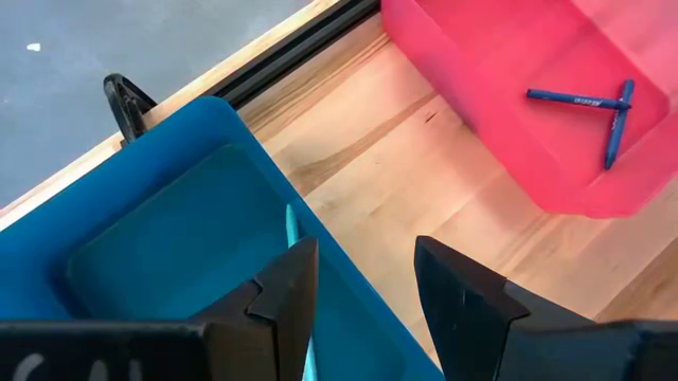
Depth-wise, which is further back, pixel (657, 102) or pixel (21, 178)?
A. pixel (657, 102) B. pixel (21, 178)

B.

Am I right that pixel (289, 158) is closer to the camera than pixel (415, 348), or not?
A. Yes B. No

B.

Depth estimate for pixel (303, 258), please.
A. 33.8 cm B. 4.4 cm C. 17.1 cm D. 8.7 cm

D.

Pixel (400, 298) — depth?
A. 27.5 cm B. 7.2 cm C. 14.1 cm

A.

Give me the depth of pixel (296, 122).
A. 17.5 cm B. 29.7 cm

B.

